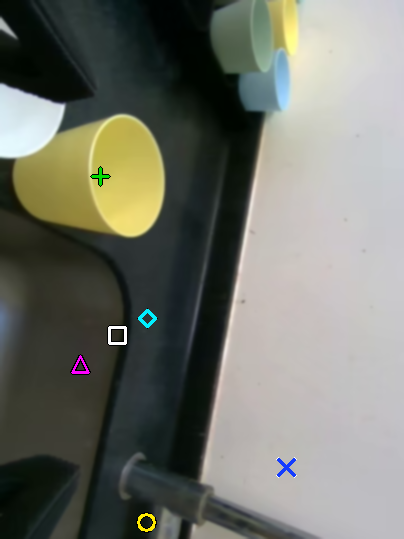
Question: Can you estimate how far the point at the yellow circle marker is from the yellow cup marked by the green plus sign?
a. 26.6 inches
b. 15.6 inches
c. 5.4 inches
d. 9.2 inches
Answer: b

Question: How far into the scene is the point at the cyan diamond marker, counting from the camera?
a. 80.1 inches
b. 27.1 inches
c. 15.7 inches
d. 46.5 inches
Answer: c

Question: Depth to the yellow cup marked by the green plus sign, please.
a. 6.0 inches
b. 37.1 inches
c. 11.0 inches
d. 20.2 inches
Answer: c

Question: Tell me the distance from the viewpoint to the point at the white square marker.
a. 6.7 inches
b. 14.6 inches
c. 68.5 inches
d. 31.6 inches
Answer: b

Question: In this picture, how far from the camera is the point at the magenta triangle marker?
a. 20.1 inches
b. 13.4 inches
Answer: b

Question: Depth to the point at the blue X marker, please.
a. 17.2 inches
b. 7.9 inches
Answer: a

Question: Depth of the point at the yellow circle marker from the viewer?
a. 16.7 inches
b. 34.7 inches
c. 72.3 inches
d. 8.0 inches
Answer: a

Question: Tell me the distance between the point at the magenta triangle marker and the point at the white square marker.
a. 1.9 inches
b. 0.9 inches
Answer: a

